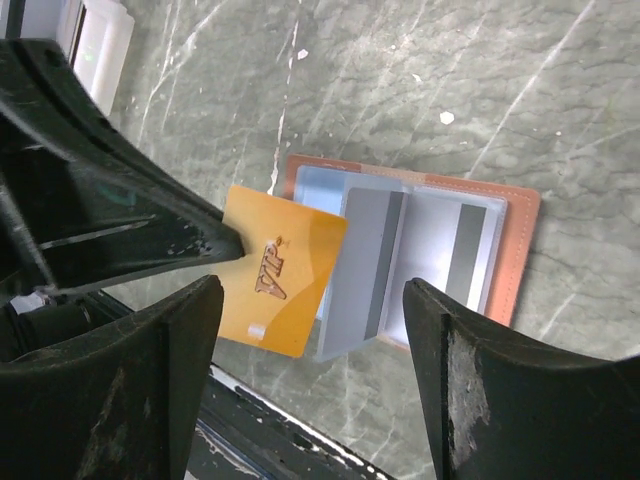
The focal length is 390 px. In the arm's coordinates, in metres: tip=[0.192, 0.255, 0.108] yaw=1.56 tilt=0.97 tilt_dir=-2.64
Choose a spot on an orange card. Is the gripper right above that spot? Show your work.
Orange card: pixel (285, 275)
Going straight down, the gripper lands at: (417, 255)
Offset right in the image ~ -0.033 m
Offset up in the image ~ -0.004 m
Image right, in the arm's axes = (cos(yaw), sin(yaw)) = (cos(1.56), sin(1.56)) = (0.011, 1.000)
Image up, in the arm's axes = (-sin(yaw), cos(yaw)) = (-1.000, 0.011)
Move = offset right * image right + offset up * image up = -0.033 * (0.011, 1.000) + (-0.004) * (-1.000, 0.011) = (0.004, -0.033) m
New position = tip + move = (0.192, 0.255) + (0.004, -0.033) = (0.196, 0.222) m
Length of the move = sqrt(0.004**2 + (-0.033)**2) = 0.033 m
Lined up (within 0.02 m)? 0.033 >= 0.02, so no
